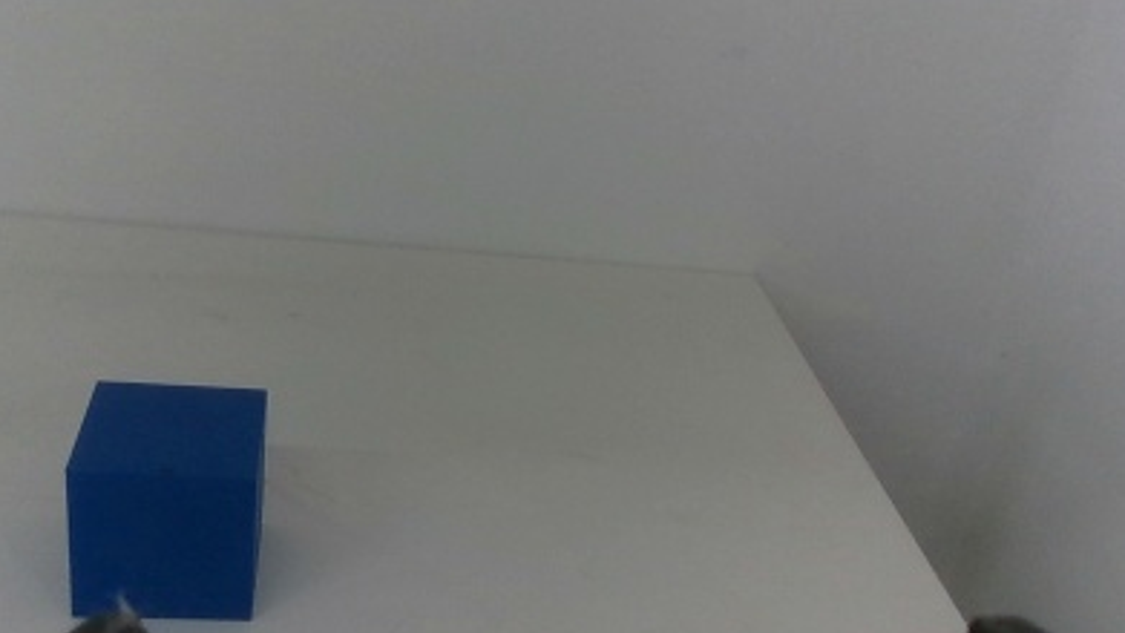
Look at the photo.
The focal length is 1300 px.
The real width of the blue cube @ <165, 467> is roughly 54 mm.
